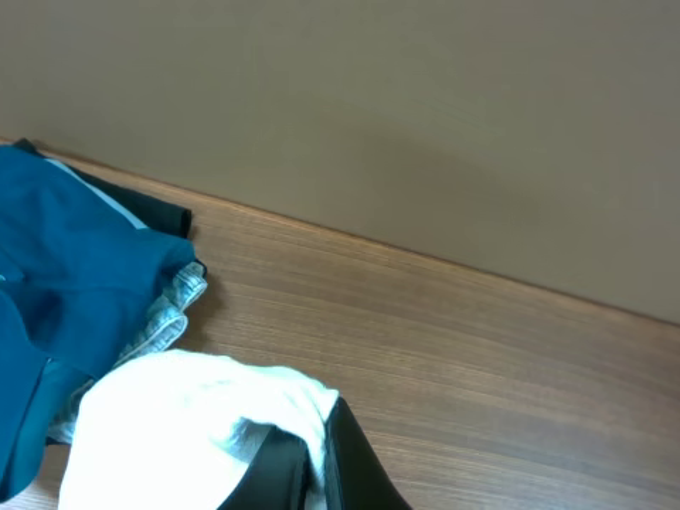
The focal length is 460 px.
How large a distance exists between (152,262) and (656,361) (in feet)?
2.177

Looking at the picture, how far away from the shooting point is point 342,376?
508mm

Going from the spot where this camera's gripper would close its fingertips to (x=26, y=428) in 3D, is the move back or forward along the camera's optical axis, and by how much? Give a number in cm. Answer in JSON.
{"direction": "forward", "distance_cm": 21.4}

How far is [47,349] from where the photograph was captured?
1.061ft

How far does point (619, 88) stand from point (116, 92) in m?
0.445

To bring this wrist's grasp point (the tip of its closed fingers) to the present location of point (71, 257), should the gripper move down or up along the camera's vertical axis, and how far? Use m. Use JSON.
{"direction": "up", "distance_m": 0.032}

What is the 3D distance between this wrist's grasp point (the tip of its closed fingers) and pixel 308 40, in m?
0.339

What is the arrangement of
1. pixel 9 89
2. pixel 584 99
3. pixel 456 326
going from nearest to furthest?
pixel 584 99 < pixel 9 89 < pixel 456 326

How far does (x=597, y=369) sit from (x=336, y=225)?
38.9cm

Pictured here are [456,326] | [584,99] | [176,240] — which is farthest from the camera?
[456,326]

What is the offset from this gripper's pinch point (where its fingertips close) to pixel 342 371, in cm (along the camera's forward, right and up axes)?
(41.6, 0.7, -9.6)

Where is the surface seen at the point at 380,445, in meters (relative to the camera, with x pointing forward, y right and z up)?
(0.485, 0.042, -0.201)

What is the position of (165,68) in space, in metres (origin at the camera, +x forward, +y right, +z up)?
(0.409, -0.159, 0.169)

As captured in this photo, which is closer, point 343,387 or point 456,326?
point 343,387

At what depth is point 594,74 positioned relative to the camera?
0.358m

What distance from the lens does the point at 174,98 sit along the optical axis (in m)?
0.438

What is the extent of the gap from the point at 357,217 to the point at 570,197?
23.3cm

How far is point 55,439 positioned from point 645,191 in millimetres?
599

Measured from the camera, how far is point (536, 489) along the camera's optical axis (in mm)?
510

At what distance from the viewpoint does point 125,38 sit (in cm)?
38.6

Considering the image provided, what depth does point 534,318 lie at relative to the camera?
621 mm

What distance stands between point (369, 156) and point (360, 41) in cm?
13.1

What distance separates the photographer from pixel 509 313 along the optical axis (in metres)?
0.613

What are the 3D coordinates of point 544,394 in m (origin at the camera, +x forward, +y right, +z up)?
(0.570, 0.250, -0.171)

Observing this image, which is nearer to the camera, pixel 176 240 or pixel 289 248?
pixel 176 240

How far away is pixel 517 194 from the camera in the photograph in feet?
1.610

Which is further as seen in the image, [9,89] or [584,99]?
[9,89]
